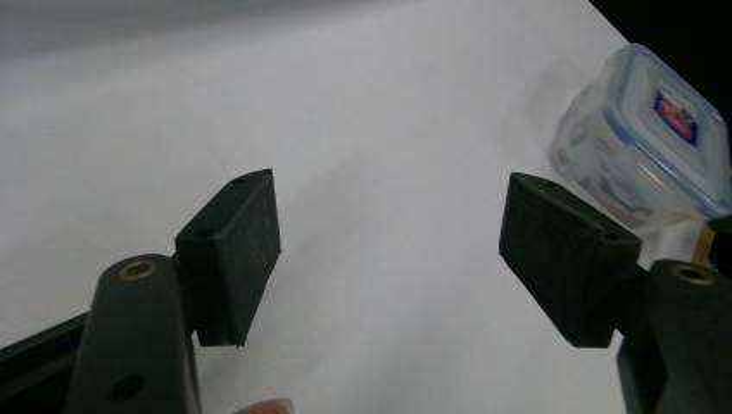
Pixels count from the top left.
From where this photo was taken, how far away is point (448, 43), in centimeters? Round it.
Looks like 26 cm.
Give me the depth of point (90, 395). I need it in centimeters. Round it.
The camera is 5 cm from point (90, 395).
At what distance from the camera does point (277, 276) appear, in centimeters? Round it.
Depth: 14 cm.
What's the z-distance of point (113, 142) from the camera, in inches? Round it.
5 in or so.
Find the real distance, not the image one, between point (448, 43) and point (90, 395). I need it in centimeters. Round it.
approx 27 cm
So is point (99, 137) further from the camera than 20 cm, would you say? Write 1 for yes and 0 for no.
0
